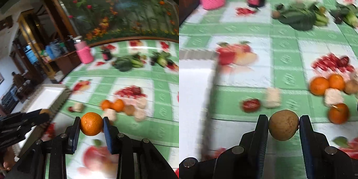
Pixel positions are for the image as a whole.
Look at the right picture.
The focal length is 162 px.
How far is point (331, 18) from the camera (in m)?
0.470
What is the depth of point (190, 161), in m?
0.064
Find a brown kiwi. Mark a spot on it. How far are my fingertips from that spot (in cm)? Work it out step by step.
Where the fingertips would meet: at (282, 124), depth: about 13.1 cm
Brown kiwi: at (284, 125), depth: about 11.4 cm
Forward = object depth - fingertip depth = 11.4 - 13.1 = -1.7 cm
Right of the fingertips: about 0.1 cm
Down from the fingertips: about -0.4 cm
Total distance = sqrt(forward^2 + right^2 + down^2) = sqrt((-1.7)^2 + 0.1^2 + (-0.4)^2) = 1.7 cm
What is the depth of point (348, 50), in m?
0.360
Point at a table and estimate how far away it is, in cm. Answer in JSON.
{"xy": [285, 57], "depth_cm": 30.8}
